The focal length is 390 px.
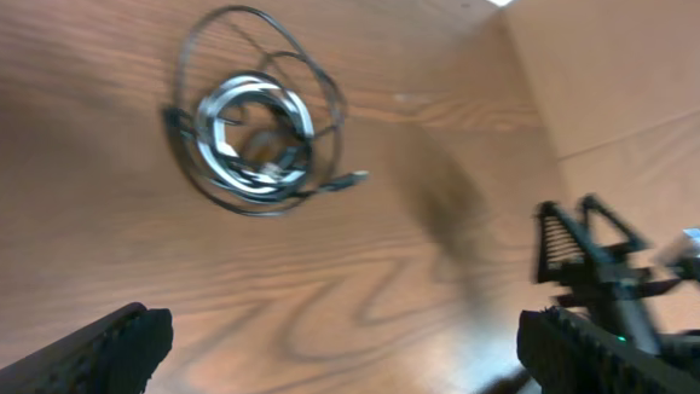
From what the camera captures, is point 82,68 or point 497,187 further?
point 497,187

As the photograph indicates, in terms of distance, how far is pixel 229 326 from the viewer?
1.054 feet

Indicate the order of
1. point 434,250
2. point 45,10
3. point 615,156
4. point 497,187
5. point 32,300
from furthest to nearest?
point 615,156, point 497,187, point 434,250, point 45,10, point 32,300

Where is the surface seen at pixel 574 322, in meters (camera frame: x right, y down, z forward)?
(0.045, 0.025, 0.079)

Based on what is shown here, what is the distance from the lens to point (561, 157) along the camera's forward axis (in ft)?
2.944

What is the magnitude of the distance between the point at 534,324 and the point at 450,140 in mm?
560

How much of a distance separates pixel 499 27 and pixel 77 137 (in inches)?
36.55

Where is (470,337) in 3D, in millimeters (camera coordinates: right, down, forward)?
(158, 184, 517)

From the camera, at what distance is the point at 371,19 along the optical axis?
58.7cm

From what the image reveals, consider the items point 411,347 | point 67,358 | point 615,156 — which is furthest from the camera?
point 615,156

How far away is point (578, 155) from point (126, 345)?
0.975 metres

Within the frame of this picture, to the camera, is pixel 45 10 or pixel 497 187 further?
pixel 497 187

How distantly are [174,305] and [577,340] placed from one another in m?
0.290

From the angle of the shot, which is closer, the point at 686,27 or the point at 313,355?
the point at 313,355

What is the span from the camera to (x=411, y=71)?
2.016 ft

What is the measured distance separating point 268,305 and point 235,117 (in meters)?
0.181

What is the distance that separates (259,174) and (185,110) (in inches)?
3.44

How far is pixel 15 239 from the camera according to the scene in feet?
0.817

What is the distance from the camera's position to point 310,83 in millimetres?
462

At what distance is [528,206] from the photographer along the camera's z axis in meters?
0.739

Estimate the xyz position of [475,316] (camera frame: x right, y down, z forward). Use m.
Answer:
(0.170, 0.161, 0.536)

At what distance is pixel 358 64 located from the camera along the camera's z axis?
532 millimetres

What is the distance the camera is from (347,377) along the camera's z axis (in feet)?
1.243
